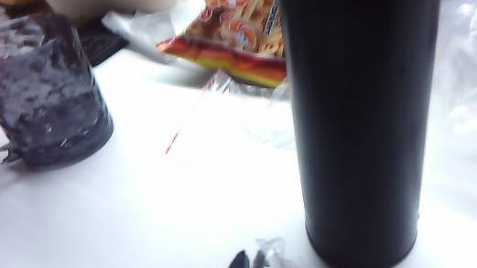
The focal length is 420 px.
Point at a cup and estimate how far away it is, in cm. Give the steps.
Position in the image: (50, 111)
Endpoints: (52, 14), (52, 166)
Size in the image = 166 - 14 = 152 px
Physical size ≈ 11.6 cm
Depth = focal length * physical size / size in the image = 420 * 11.6 / 152 = 32.1 cm
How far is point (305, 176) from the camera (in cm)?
20.8
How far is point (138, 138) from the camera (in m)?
0.340
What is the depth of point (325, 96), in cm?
16.7
